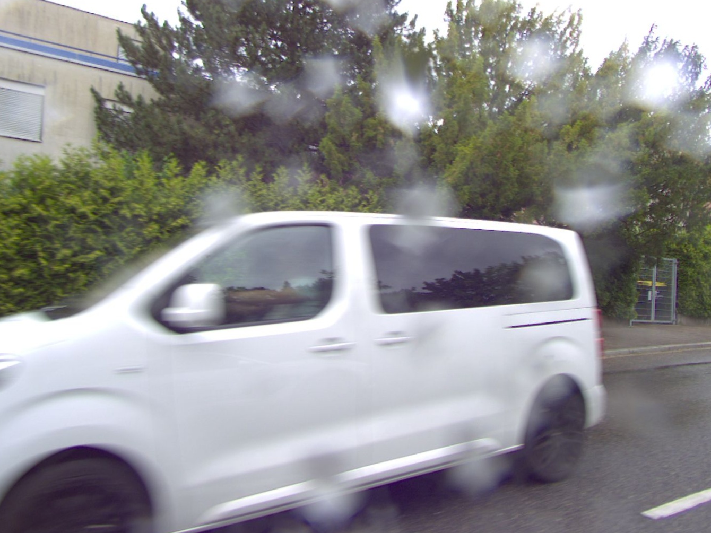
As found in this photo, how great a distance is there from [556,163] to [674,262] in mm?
9840

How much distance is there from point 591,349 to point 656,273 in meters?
16.3

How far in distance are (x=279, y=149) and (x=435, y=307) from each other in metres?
11.5

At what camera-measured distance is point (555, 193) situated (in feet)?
35.4

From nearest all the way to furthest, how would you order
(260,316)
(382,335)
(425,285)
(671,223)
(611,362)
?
(260,316), (382,335), (425,285), (611,362), (671,223)

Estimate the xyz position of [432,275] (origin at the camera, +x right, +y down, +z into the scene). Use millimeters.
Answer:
(495, 55, 3446)

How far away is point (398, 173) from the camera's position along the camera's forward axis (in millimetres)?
12222

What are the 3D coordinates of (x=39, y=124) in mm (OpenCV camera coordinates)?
(-9519, -4101, 15236)

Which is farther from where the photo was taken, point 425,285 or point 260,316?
point 425,285

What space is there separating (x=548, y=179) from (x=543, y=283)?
25.8 ft

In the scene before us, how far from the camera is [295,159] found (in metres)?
12.7

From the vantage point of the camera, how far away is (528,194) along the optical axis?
11720 millimetres

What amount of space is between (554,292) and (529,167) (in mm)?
7269

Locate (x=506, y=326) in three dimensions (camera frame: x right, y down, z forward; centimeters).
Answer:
(105, 41, 373)

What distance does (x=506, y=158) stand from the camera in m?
10.2

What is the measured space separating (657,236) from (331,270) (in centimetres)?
1484

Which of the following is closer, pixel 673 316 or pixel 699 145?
pixel 699 145

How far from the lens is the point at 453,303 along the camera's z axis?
339 cm

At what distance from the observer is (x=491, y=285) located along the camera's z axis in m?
3.62

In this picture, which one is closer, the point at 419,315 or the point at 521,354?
the point at 419,315

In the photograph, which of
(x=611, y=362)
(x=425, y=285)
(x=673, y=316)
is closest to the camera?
(x=425, y=285)

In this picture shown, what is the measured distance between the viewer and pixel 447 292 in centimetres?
346

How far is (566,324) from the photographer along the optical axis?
13.5 feet
